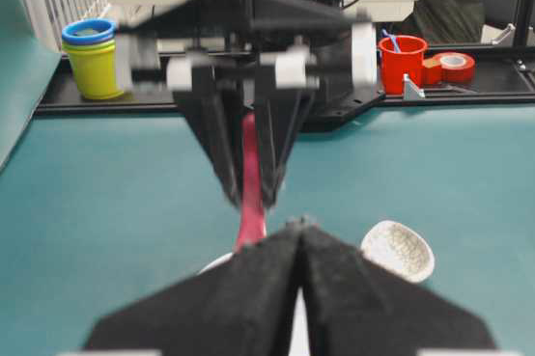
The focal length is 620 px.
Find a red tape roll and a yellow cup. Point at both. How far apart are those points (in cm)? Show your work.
Red tape roll: pixel (458, 66), depth ≈ 89.2 cm
Yellow cup: pixel (93, 61), depth ≈ 81.9 cm
Difference in the image plane ≈ 50.7 cm
Depth difference = 89.2 - 81.9 = 7.3 cm
Total distance = sqrt(difference in the image plane^2 + depth difference^2) = sqrt(50.7^2 + 7.3^2) = 51.2 cm
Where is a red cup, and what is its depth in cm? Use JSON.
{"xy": [398, 64], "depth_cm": 85.3}
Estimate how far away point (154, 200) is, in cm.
66.2
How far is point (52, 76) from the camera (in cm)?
91.0
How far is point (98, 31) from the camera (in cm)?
86.4
